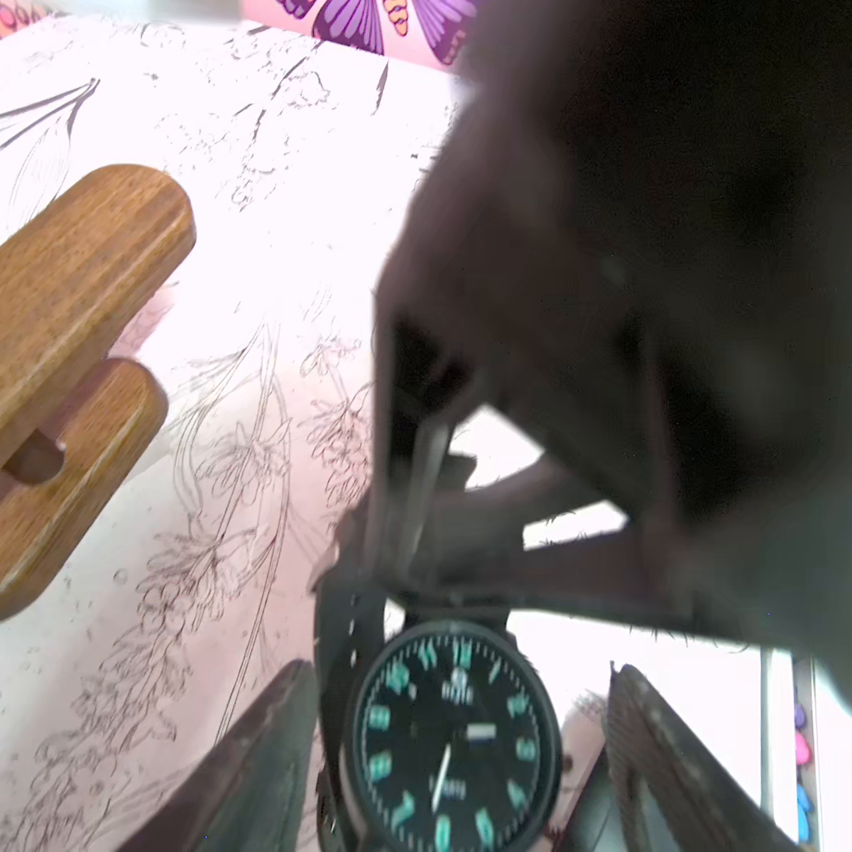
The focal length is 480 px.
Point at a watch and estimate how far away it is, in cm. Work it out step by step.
Position in the image: (454, 737)
Opposite edges: (342, 735), (560, 735)
Apparent span = 560 - 342 = 218 px
Real span ≈ 4.0 cm
Depth = focal length · real span / apparent span = 480 · 4.0 / 218 = 8.8 cm
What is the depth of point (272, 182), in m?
0.37
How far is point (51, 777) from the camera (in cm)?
18.1
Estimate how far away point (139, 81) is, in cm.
43.0
